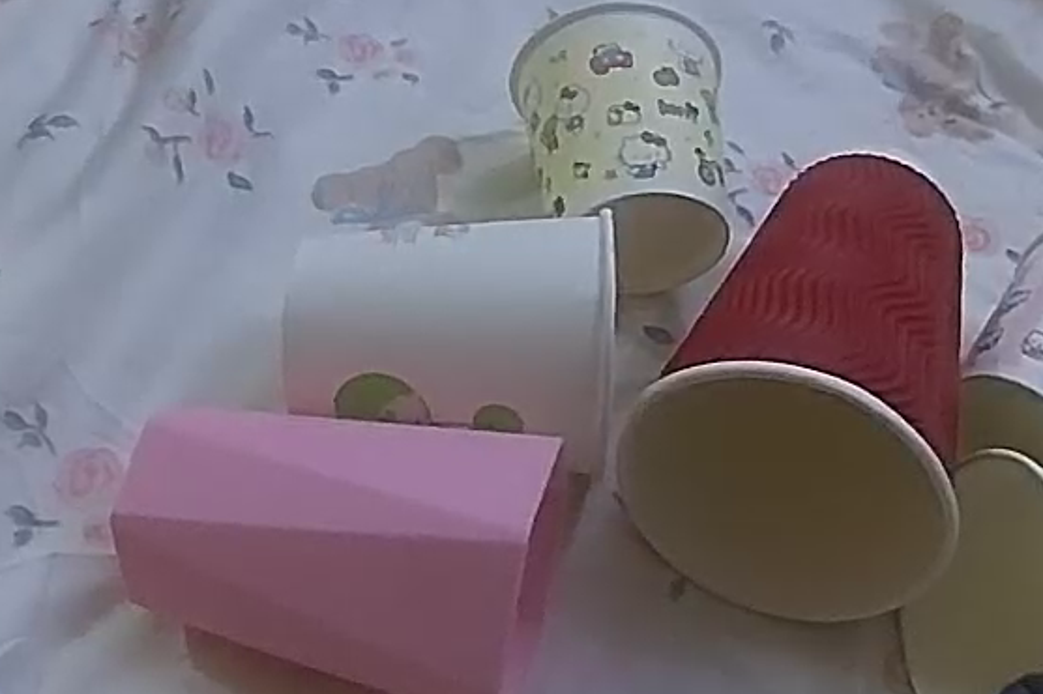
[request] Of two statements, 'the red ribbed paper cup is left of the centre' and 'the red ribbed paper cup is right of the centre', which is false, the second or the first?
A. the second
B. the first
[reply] B. the first
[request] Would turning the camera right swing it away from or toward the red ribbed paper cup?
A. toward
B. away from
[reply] A. toward
